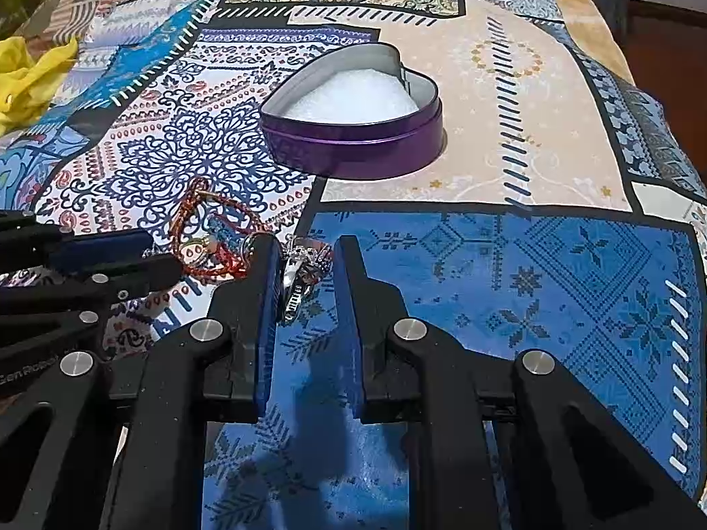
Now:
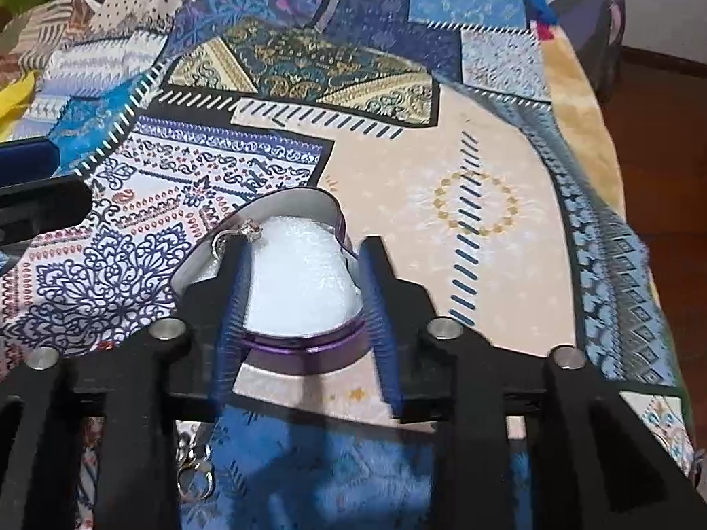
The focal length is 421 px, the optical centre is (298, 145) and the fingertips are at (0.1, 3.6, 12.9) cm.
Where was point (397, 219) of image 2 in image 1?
[444, 71]
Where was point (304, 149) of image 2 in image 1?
[355, 36]
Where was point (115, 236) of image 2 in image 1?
[192, 114]
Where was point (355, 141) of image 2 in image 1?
[398, 28]
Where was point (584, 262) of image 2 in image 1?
[605, 97]
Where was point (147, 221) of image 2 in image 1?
[221, 100]
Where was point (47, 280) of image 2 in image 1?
[129, 152]
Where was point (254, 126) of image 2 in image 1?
[309, 24]
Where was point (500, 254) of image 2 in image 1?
[533, 87]
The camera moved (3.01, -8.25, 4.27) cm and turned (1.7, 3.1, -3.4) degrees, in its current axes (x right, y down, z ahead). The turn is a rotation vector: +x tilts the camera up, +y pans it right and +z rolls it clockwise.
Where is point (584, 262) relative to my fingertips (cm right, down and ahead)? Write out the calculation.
Match in image 1: (605, 97)
Lens distortion: too large to triangulate
Depth ≈ 19.6 cm
Right of the camera ≈ 16.6 cm
Down from the camera ≈ 6.8 cm
Offset = (right, down, depth) - fingertips = (16.6, 6.8, 19.6) - (0.1, 3.6, 12.9) = (16.5, 3.2, 6.7) cm
Is that point where the fingertips would close? no
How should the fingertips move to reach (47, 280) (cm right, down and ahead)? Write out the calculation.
Match in image 1: (129, 152)
Lens distortion: too large to triangulate
Depth ≈ 22.8 cm
Right of the camera ≈ -16.3 cm
Down from the camera ≈ 8.7 cm
Offset = (right, down, depth) - fingertips = (-16.3, 8.7, 22.8) - (0.1, 3.6, 12.9) = (-16.4, 5.1, 9.9) cm
Is that point where the fingertips would close? no
